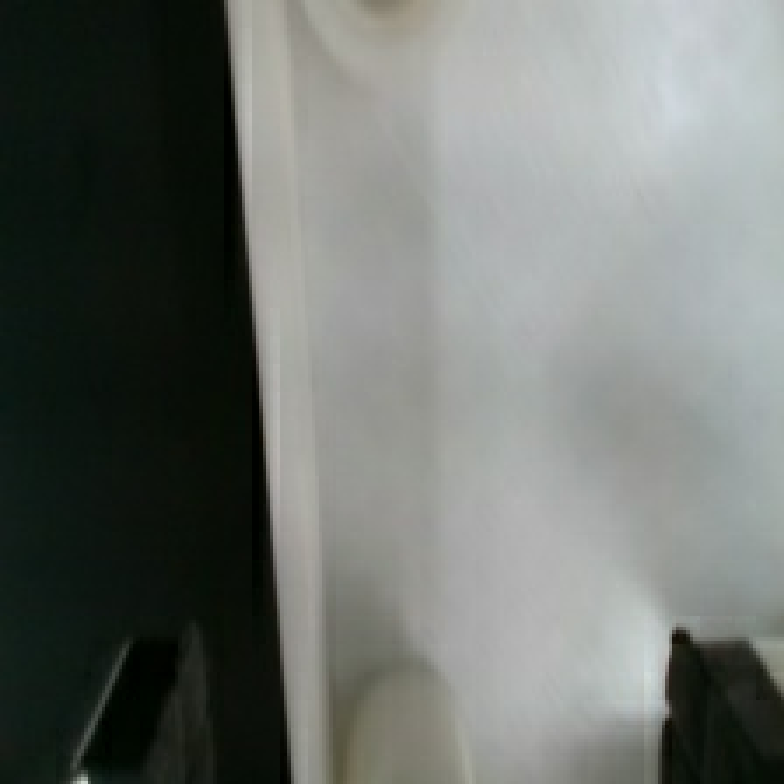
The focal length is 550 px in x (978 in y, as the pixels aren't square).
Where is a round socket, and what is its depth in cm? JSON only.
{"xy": [393, 719], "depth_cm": 14.2}
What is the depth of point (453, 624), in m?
0.15
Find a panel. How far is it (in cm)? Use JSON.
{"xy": [526, 386], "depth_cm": 13.5}
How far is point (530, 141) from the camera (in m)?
0.12
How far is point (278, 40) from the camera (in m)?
0.12
